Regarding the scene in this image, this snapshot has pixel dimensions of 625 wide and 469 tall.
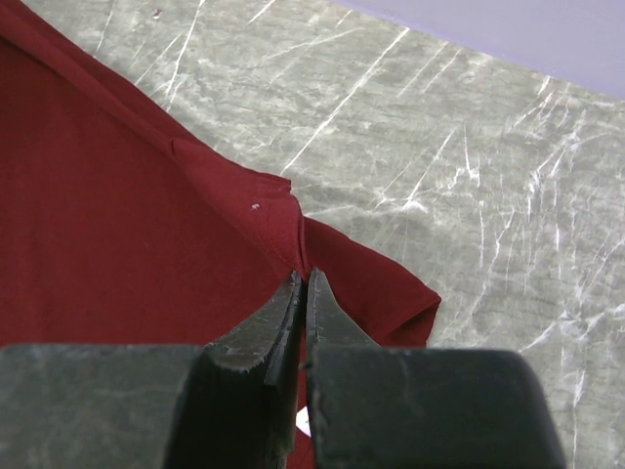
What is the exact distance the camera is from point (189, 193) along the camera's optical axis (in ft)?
1.238

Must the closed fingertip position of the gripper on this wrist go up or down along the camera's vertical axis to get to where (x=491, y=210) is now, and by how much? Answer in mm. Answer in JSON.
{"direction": "up", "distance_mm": 40}

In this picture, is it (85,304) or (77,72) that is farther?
(77,72)

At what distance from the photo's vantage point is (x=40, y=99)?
1.344 ft

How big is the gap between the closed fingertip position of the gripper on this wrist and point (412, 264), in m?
0.234

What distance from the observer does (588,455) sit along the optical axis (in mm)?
321

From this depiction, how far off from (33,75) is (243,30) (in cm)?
23.5

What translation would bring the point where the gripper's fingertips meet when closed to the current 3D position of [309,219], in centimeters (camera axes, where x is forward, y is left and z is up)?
(22.5, 0.5, 3.1)

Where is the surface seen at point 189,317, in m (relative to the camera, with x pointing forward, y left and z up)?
(0.351, 0.119, -0.077)

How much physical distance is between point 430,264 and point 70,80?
421mm

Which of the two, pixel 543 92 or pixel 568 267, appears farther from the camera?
pixel 543 92

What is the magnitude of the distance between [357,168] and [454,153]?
10.0 cm

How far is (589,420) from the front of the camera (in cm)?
32.8

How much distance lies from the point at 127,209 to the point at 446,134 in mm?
332

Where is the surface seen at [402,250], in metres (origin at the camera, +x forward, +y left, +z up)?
(0.367, -0.079, -0.017)

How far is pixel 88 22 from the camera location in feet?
1.445

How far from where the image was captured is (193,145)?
37.9cm

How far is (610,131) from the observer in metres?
0.394

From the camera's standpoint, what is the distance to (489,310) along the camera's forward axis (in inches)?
13.86

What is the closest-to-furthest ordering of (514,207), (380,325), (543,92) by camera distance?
(380,325) < (514,207) < (543,92)

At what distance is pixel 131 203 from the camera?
1.243 feet

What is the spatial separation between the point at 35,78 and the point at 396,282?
0.442 metres

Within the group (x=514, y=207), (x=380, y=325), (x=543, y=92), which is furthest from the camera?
(x=543, y=92)

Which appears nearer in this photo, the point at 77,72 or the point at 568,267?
the point at 568,267

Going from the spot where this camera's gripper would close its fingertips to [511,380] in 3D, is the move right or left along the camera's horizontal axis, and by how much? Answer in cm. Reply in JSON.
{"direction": "right", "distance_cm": 2.1}

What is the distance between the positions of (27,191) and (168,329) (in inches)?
8.25

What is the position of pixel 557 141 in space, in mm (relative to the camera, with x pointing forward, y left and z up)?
(392, -244, 94)
